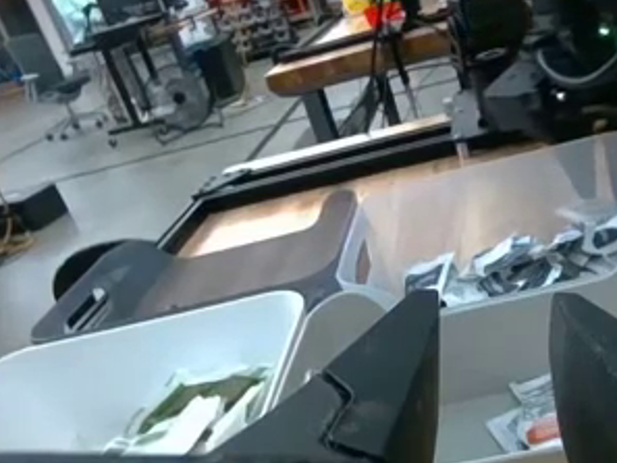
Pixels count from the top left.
The camera's distance to the spot at pixel column 393, row 235 comes out to 60.4 centimetres.
From the lens, the spot at pixel column 389, row 403 is about 6.8 centimetres away.
Depth-wise, of the spot at pixel column 117, row 138 and the spot at pixel column 570, row 119, the nearer is the spot at pixel column 570, row 119.
The spot at pixel column 339, row 208 is at a depth of 51.7 centimetres.
Of the spot at pixel column 416, row 167 and the spot at pixel column 235, row 52, the more remote from the camera is the spot at pixel column 235, row 52.
